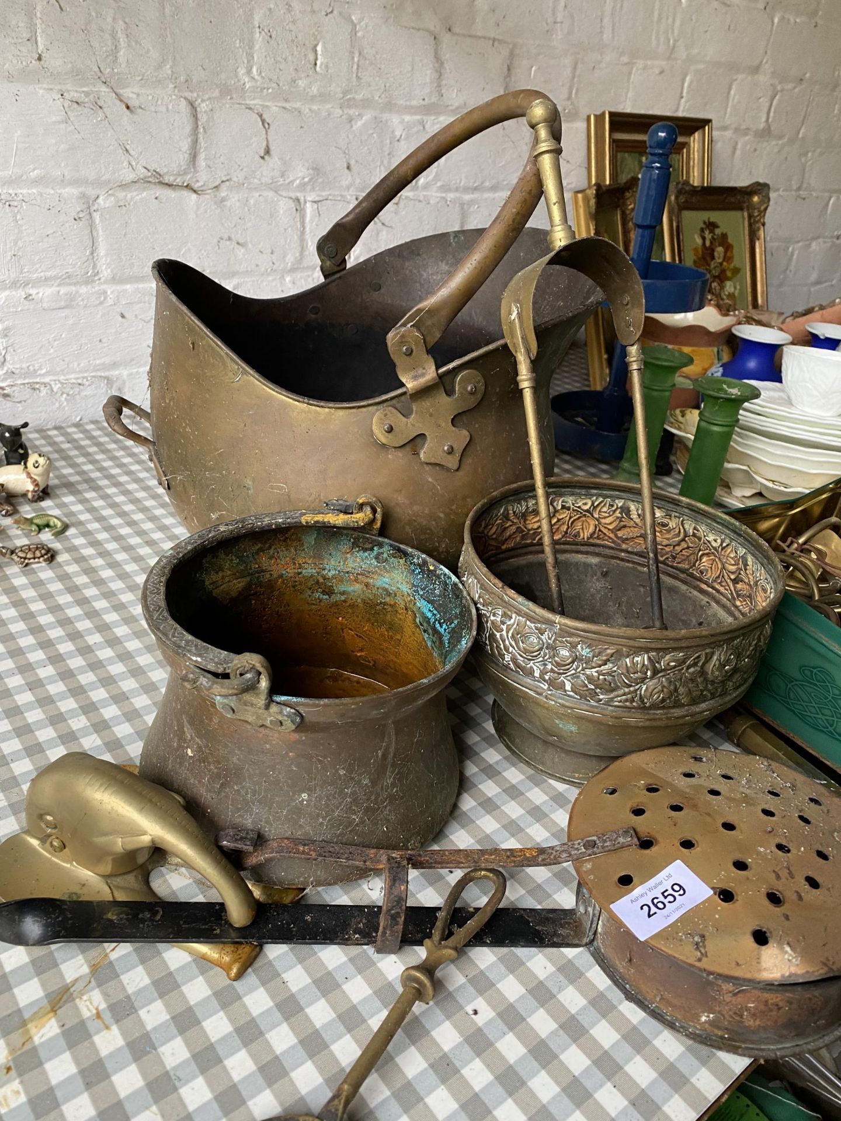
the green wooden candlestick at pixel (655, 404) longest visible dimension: 116 mm
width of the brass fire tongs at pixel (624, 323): 75 mm
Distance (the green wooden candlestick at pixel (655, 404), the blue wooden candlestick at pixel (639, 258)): 137 mm
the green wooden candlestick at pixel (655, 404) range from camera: 944 mm
